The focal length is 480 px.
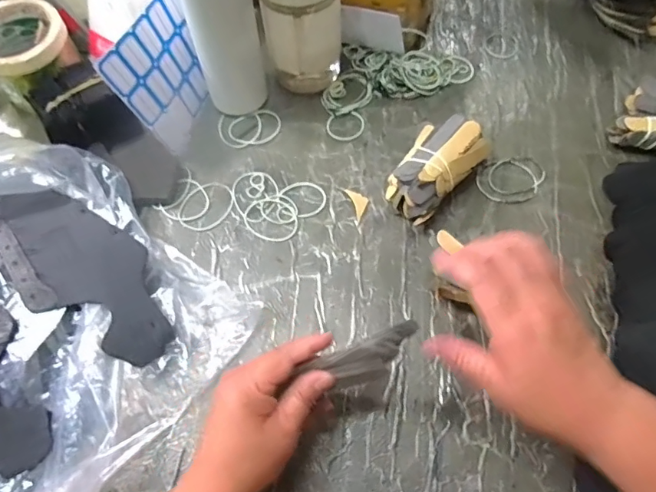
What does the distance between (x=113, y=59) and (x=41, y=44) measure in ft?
0.360

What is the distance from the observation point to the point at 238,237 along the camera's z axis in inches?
19.14

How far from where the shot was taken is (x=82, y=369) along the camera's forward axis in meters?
0.399

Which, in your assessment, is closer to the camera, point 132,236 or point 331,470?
point 331,470

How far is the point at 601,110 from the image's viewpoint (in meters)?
0.539

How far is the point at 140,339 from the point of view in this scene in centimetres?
41.3

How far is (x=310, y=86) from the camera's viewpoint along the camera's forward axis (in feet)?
1.860

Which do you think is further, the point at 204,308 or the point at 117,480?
the point at 204,308

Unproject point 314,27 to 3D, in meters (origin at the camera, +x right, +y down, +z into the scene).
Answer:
(-0.013, -0.216, 0.486)

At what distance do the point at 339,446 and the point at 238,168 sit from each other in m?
0.297

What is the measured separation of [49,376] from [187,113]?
296 mm

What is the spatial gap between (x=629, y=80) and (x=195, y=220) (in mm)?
511

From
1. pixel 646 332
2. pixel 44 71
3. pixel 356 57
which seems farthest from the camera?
pixel 356 57

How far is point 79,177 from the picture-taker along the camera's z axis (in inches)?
18.30

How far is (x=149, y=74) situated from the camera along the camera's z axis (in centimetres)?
48.3

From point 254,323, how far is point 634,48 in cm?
54.6

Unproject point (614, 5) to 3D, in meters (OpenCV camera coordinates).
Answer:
(0.342, -0.286, 0.577)

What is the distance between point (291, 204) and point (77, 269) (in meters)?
0.205

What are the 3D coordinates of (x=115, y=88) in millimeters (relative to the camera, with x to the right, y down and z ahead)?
(-197, -145, 458)

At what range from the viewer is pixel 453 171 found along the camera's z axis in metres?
0.465

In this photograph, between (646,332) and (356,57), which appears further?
(356,57)

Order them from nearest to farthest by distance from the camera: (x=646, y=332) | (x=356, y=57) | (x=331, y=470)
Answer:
(x=331, y=470) < (x=646, y=332) < (x=356, y=57)

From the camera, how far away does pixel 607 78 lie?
559 mm
